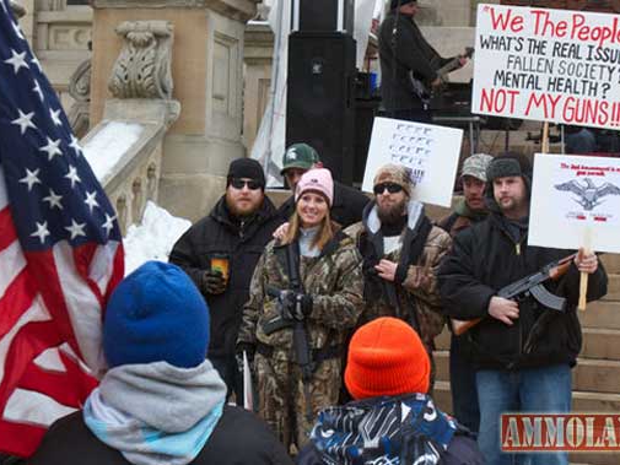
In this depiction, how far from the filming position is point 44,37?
24854 mm

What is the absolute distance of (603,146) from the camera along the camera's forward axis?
13.9 m

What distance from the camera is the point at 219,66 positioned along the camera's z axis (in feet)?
38.9

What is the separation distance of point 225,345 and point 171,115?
426 cm

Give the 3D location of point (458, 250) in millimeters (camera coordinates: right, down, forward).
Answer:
(714, 89, 6943)

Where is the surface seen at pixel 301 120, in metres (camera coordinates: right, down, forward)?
(-0.07, -0.92, 11.84)

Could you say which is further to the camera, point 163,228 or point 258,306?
point 163,228

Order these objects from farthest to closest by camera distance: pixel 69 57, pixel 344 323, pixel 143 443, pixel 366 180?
1. pixel 69 57
2. pixel 366 180
3. pixel 344 323
4. pixel 143 443

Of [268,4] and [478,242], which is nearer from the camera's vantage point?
[478,242]

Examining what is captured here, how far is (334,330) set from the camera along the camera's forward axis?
22.9 feet

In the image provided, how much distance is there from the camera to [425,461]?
12.0ft

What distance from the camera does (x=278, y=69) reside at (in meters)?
13.9

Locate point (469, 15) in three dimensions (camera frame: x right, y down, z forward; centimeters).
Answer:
(215, -293, 1946)

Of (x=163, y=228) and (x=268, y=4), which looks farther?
(x=268, y=4)

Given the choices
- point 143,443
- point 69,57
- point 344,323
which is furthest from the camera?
point 69,57

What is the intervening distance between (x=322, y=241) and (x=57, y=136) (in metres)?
3.35

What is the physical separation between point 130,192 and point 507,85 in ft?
10.6

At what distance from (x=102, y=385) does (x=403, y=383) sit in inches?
32.4

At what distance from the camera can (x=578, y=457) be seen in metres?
8.01

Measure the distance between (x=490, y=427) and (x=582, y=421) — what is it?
1.37 meters

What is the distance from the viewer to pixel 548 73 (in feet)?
28.5

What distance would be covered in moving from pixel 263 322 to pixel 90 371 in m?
3.17

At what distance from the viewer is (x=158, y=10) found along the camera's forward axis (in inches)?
456
